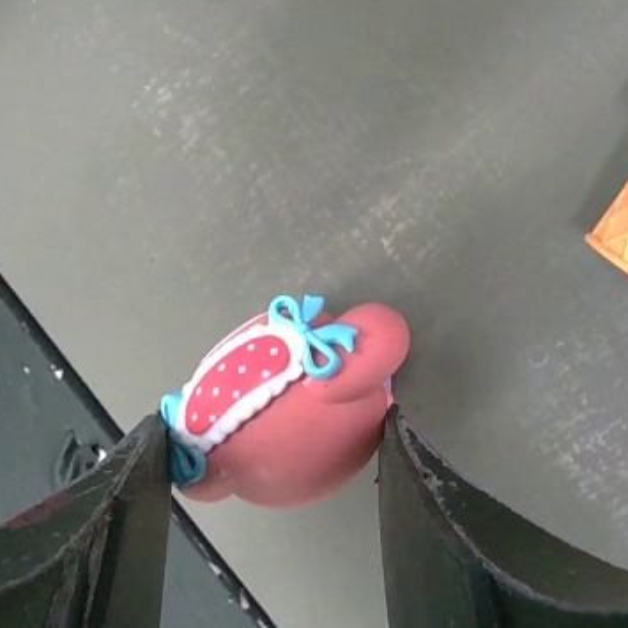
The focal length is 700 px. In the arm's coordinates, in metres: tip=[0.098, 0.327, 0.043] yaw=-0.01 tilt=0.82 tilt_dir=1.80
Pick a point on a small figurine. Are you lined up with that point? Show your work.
Small figurine: pixel (276, 418)
Spot straight below the gripper: (281, 430)
Error right in the image ≈ 0.003 m
Error up in the image ≈ 0.006 m
Image right, in the arm's axes = (cos(yaw), sin(yaw)) = (cos(-0.01), sin(-0.01)) = (1.000, -0.010)
Image up, in the arm's axes = (-sin(yaw), cos(yaw)) = (0.010, 1.000)
Move = error right * image right + error up * image up = 0.003 * (1.000, -0.010) + 0.006 * (0.010, 1.000) = (0.003, 0.006) m
New position = tip + move = (0.098, 0.327) + (0.003, 0.006) = (0.101, 0.333) m
Length of the move = sqrt(0.003^2 + 0.006^2) = 0.007 m
Lined up (within 0.02 m)? 0.007 < 0.02, so yes
